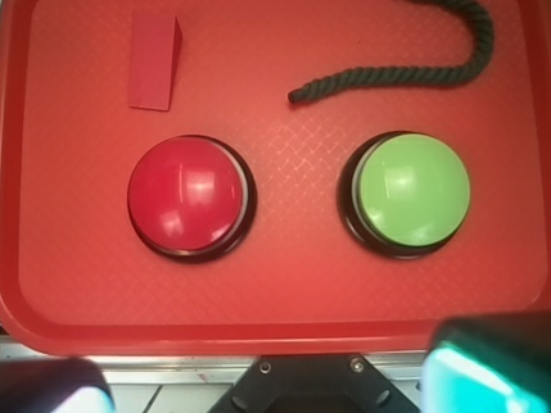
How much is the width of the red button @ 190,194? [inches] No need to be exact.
roughly 3 in
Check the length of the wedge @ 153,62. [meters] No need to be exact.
Roughly 0.07 m.
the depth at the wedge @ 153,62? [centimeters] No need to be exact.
Close to 30 cm.
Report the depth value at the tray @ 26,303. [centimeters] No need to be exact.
It's roughly 29 cm from the lens.
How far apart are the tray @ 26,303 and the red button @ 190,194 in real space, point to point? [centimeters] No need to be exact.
About 14 cm, straight-line.
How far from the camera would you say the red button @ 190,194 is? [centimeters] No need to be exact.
The camera is 27 cm from the red button @ 190,194.
